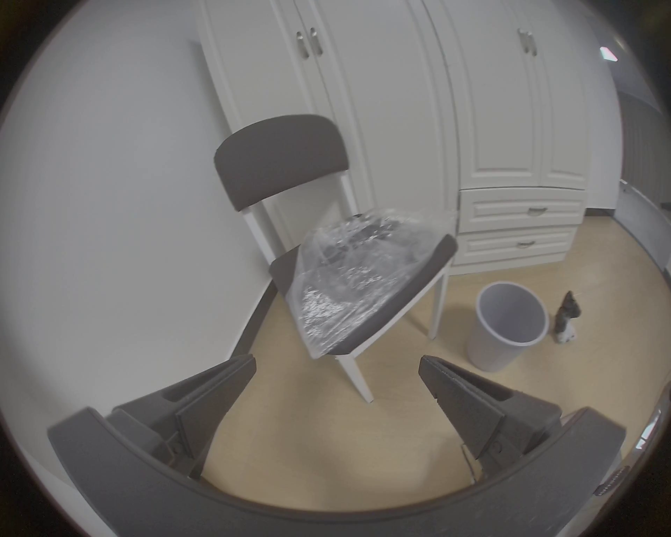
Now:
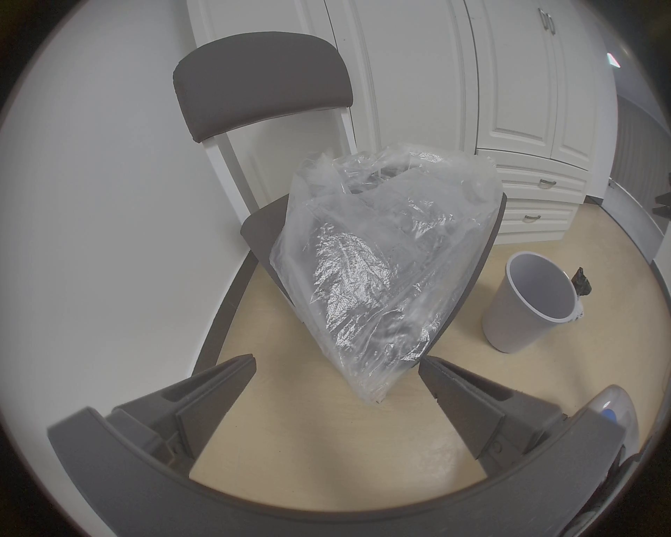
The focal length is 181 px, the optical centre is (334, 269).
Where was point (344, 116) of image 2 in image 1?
[343, 178]
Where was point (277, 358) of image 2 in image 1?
[292, 364]
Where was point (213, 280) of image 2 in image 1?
[244, 299]
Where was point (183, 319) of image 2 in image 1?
[219, 329]
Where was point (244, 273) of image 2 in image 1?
[269, 295]
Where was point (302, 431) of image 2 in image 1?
[305, 422]
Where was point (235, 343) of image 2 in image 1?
[259, 351]
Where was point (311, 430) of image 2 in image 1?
[312, 422]
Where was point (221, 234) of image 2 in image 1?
[251, 262]
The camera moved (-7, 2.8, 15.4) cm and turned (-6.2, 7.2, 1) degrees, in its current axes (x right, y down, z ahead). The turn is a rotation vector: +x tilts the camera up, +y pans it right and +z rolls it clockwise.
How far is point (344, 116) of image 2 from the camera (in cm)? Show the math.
Same point in image 1: (343, 178)
Lens distortion: too large to triangulate
Depth by eye ≈ 38.3 cm
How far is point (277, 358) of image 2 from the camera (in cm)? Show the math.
Same point in image 1: (292, 364)
Lens distortion: too large to triangulate
Depth by eye ≈ 56.1 cm
